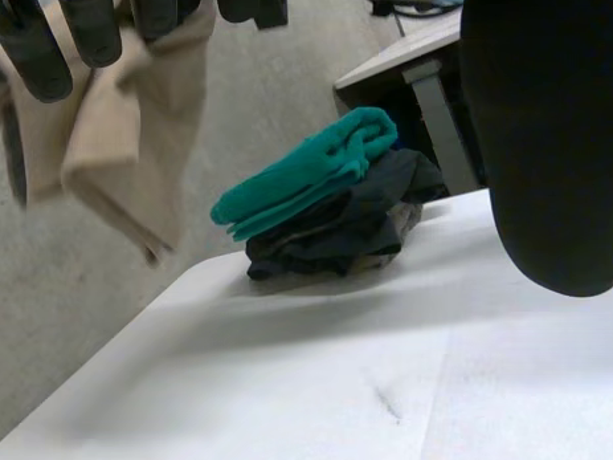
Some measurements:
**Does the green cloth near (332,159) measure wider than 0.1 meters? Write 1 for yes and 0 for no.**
0

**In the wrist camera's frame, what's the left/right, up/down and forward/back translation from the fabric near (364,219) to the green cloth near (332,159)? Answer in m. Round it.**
0.04 to the left, then 0.07 up, then 0.01 back

